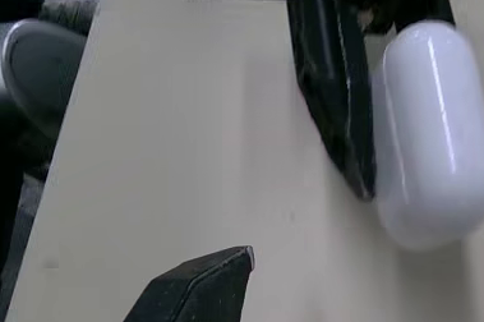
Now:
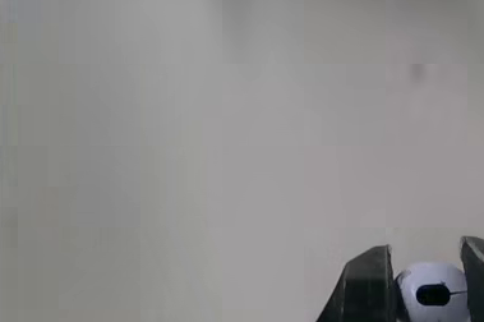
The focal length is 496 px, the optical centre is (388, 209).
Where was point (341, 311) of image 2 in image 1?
on the gripper
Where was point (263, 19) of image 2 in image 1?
hidden
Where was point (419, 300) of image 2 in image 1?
on the gripper
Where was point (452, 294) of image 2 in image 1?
on the gripper
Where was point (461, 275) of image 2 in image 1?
on the gripper
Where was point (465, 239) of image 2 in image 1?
on the gripper
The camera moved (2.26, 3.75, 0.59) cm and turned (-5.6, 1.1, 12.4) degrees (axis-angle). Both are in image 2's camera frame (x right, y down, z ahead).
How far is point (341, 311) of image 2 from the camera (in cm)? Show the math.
Same point in image 1: it moves with the camera, so can't triangulate
Estimated depth ≈ 7.4 cm
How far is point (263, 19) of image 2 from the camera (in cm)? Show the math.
Same point in image 1: hidden, so can't triangulate
Estimated depth ≈ 18.6 cm
